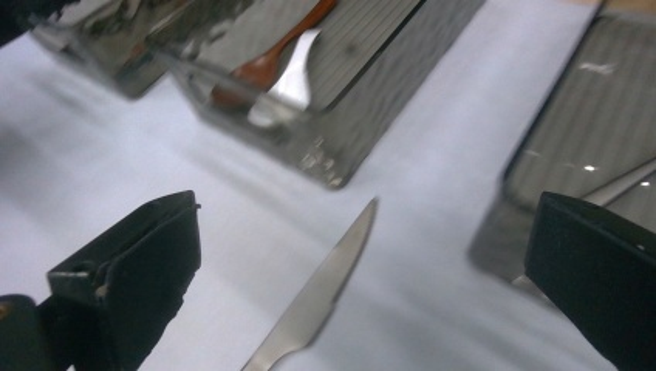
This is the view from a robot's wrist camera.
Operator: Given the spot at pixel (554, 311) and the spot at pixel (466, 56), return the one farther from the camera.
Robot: The spot at pixel (466, 56)
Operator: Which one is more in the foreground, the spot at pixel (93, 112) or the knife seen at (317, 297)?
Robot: The knife seen at (317, 297)
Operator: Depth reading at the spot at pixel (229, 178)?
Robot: 24.6 cm
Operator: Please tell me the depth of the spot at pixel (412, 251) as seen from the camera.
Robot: 19.7 cm
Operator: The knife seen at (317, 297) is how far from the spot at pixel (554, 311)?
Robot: 12.3 cm
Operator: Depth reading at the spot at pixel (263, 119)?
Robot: 23.6 cm
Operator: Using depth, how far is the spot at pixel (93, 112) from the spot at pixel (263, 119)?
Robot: 18.9 cm
